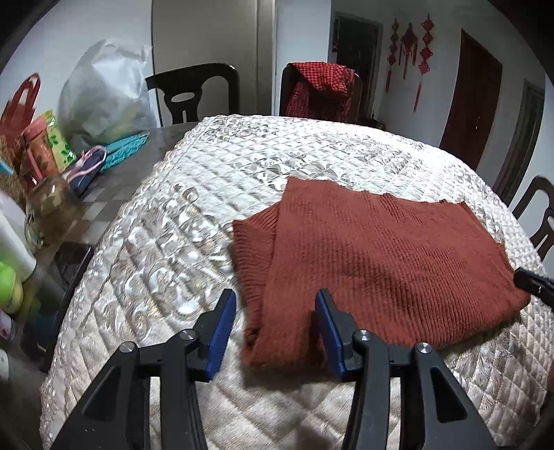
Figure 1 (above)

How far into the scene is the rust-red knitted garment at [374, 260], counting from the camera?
15.2 cm
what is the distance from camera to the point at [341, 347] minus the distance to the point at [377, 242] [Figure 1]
-10.0 cm
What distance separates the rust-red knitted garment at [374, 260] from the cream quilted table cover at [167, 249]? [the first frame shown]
18.5 cm
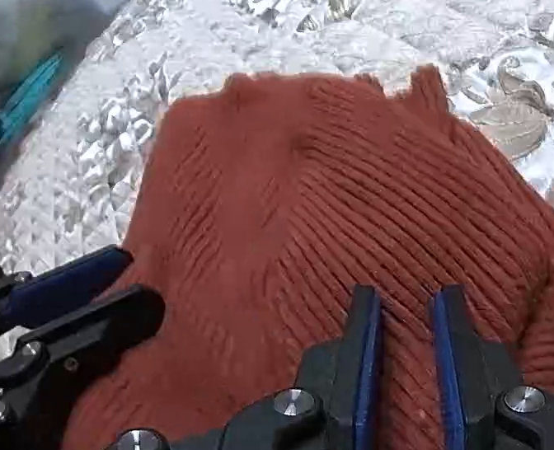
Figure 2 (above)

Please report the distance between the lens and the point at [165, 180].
20.6 cm
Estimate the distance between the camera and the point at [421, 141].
14.1 cm
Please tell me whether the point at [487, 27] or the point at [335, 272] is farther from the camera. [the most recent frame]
the point at [487, 27]
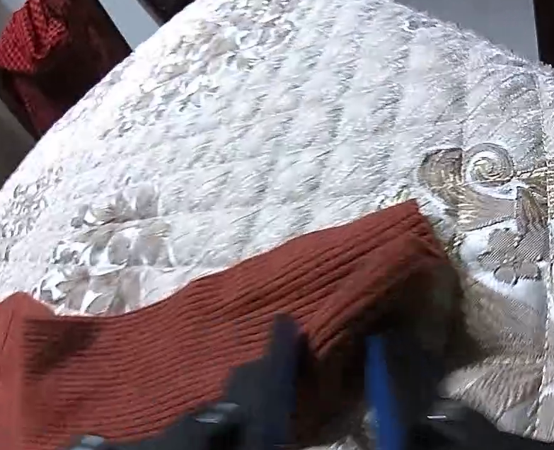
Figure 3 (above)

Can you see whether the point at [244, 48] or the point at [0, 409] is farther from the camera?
the point at [244, 48]
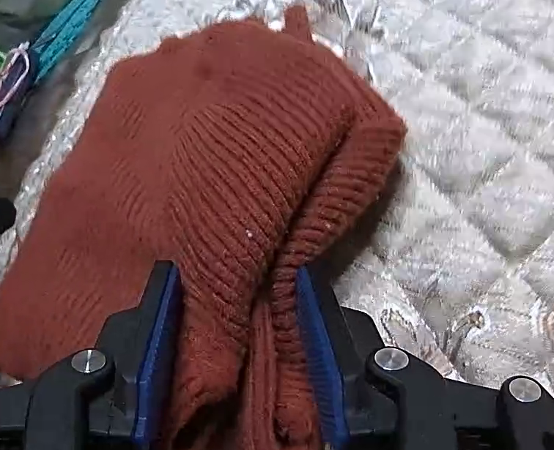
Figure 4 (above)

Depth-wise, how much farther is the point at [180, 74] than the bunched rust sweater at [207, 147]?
5.4 cm
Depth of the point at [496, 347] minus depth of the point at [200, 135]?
-4.7 cm
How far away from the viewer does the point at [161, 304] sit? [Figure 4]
10.3 cm
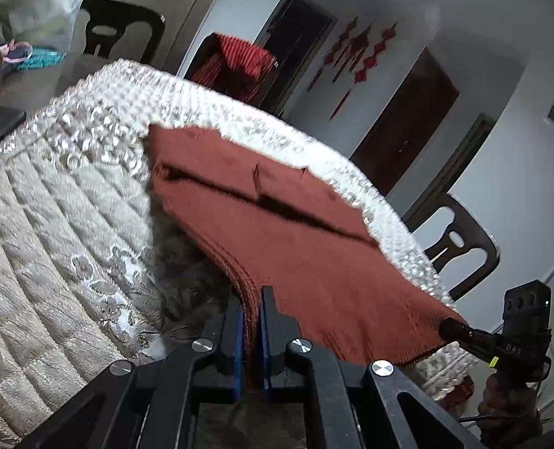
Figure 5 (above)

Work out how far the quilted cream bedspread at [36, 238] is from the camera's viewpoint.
13.1 cm
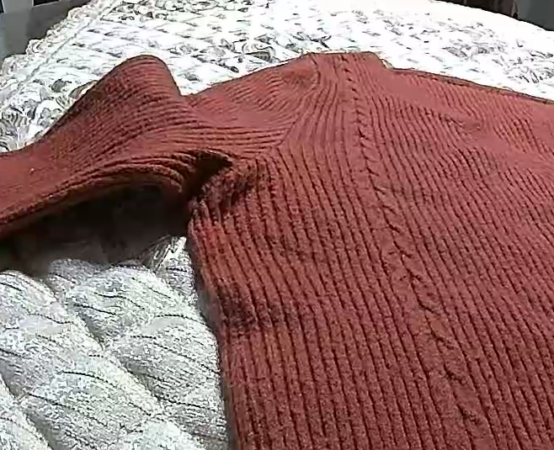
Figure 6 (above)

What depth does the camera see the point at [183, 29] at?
41.9 cm
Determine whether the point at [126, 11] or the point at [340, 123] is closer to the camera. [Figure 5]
the point at [126, 11]
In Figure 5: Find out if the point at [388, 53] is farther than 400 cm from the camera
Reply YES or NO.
NO
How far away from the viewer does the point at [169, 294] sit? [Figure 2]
16.9 cm
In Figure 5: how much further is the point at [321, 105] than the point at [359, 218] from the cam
261.2 cm
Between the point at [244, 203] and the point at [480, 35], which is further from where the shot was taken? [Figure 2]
the point at [480, 35]
